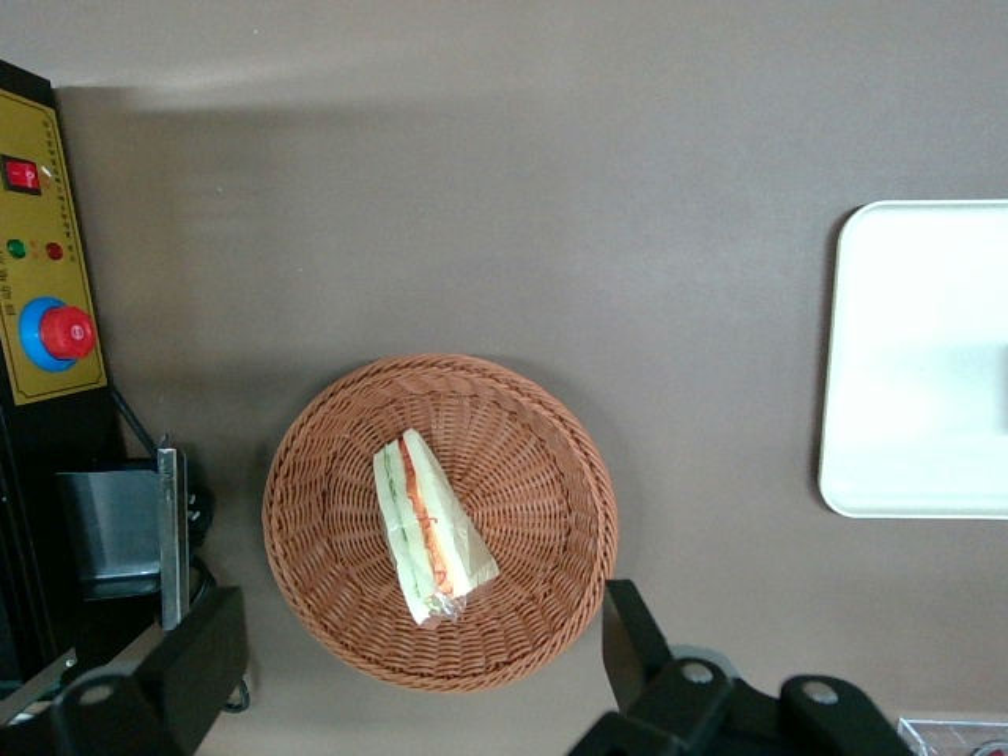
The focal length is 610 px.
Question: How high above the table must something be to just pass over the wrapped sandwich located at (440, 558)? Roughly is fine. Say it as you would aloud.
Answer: thirteen centimetres

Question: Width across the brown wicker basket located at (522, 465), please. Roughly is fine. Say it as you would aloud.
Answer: twenty-nine centimetres

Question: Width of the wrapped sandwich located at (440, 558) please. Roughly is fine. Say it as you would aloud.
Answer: six centimetres

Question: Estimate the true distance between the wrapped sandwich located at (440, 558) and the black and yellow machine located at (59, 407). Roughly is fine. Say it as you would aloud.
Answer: thirty-two centimetres

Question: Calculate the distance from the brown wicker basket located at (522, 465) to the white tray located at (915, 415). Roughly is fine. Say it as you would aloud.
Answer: thirty-four centimetres

